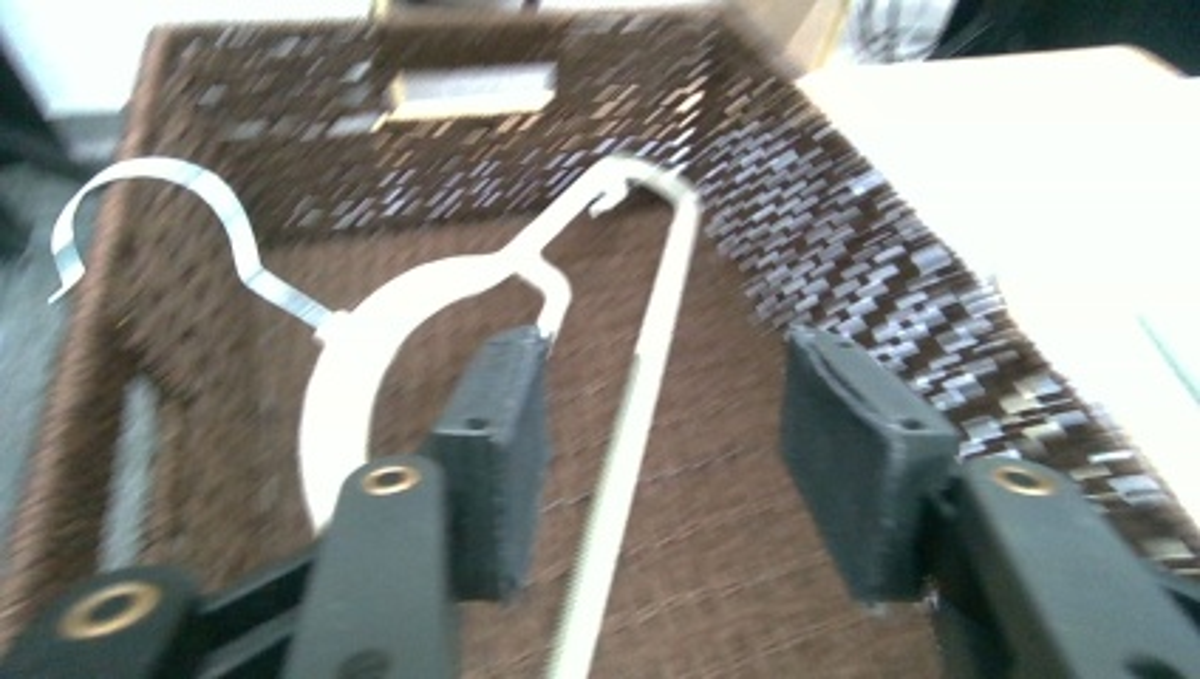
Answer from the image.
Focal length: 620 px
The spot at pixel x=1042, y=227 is 0 cm above the table.
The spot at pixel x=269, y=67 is 10 cm above the table.
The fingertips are 16 cm off the table.
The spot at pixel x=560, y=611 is 0 cm above the table.
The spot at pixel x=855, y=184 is 11 cm above the table.
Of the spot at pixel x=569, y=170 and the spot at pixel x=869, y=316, the spot at pixel x=869, y=316 is higher.
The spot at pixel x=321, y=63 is 10 cm above the table.
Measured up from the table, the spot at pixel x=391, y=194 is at 3 cm.
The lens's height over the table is 25 cm.
